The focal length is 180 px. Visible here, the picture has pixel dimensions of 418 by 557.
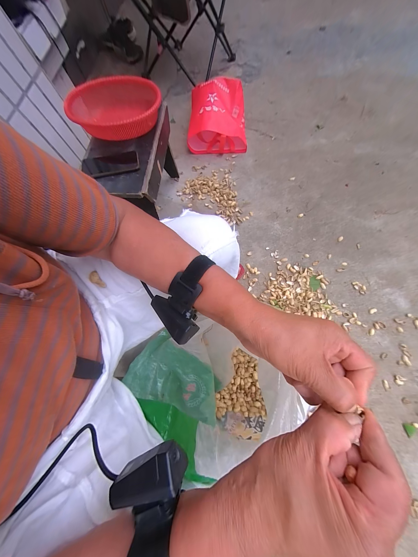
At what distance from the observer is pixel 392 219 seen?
0.832 metres

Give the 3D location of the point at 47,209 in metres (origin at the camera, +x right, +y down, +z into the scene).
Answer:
(-0.143, -0.061, 0.162)

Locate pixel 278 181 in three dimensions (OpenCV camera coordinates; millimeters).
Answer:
(353, -493, 923)

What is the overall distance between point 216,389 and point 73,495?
336 mm

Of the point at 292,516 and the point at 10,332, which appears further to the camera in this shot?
the point at 10,332

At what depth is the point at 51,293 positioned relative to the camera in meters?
0.189

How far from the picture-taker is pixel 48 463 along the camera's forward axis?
23.4cm

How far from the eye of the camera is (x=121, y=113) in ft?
2.454

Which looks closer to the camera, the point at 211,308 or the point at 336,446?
the point at 336,446

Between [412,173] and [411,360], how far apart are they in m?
0.931

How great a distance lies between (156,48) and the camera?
4.568 ft

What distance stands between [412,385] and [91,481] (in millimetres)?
922

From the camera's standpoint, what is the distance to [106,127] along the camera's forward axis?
56.3cm

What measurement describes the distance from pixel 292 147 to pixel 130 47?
1871 mm

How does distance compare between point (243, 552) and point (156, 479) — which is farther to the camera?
point (156, 479)

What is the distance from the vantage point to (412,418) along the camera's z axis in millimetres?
584

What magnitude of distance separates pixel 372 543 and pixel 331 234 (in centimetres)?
91.8

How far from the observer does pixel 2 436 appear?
154 millimetres

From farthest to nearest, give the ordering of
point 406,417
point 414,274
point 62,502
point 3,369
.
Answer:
point 414,274
point 406,417
point 62,502
point 3,369

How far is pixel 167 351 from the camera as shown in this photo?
41.5 centimetres

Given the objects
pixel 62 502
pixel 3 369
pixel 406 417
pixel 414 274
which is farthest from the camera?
pixel 414 274

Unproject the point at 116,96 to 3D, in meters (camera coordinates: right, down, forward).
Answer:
(-0.347, -0.687, 0.687)

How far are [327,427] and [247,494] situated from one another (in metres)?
0.076
